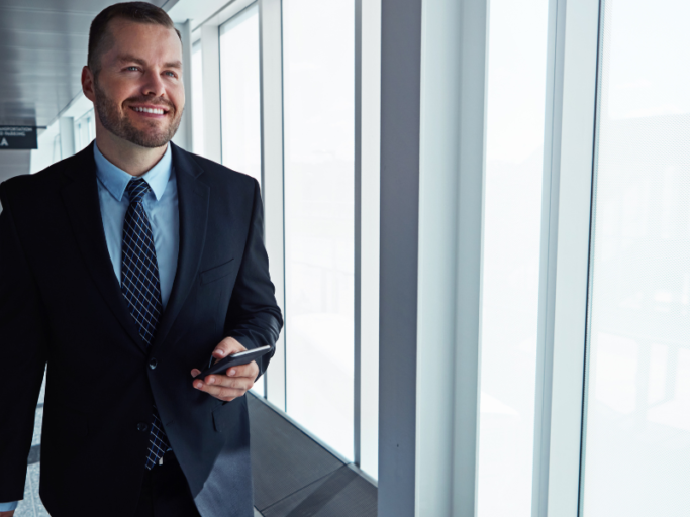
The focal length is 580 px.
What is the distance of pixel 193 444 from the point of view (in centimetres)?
128

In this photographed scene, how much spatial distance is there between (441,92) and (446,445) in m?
1.14

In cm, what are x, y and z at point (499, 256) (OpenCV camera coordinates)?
(48, 0, 187)

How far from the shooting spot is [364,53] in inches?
104

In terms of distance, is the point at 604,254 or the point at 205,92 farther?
the point at 205,92

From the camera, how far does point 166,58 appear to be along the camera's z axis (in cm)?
127

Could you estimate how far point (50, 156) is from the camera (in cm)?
1371

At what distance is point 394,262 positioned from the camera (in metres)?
1.92

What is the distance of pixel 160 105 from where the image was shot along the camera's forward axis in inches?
48.7

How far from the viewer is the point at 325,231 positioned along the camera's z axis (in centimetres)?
347

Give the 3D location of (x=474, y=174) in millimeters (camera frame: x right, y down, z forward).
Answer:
(396, -261, 1855)

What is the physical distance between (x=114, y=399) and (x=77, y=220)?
0.40 m

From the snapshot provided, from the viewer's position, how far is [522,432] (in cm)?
189

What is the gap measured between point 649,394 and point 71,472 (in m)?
1.41

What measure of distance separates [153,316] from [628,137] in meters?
1.27

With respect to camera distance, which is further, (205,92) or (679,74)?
(205,92)

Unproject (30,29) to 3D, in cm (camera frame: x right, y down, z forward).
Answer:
(-254, -185, 451)

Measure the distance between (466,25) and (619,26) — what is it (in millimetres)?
440

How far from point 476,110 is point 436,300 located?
0.60m

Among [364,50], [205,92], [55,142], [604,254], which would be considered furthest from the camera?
[55,142]

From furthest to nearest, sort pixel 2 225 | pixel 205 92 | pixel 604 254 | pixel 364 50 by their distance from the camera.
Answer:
pixel 205 92 > pixel 364 50 > pixel 604 254 > pixel 2 225

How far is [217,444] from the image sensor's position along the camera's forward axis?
1.34 meters
